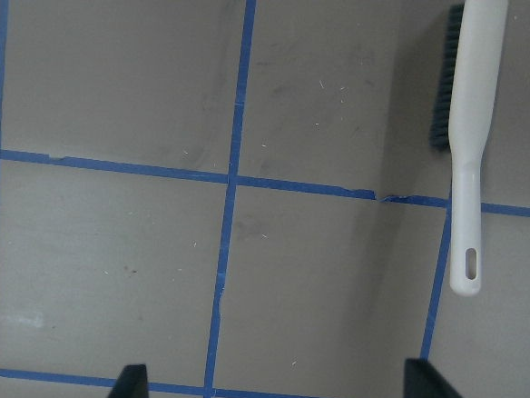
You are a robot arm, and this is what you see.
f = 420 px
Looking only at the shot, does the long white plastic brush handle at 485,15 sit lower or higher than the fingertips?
higher
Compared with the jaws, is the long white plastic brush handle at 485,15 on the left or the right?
right
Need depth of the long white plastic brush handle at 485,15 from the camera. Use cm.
roughly 36.8cm
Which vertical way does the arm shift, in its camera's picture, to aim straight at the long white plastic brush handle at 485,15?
up
